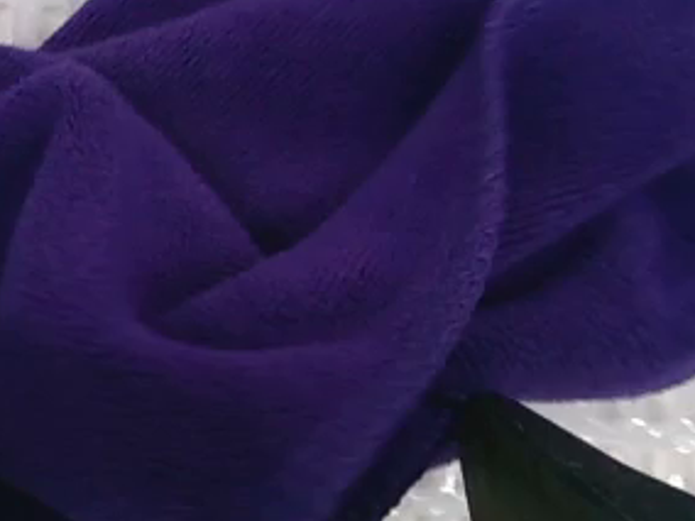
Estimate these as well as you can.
1. Give the depth of the purple towel at <304, 194> relative to the camera. No need to be exact.
14cm.
2. In this picture, how far from the camera is the spot at pixel <182, 280>? No need to be exact.
12cm.
3. Give me the range from the camera to the spot at pixel <292, 260>. No need to be exact.
12cm.
4. What's the camera's distance to the spot at pixel <72, 172>? No need to be exact.
11cm.
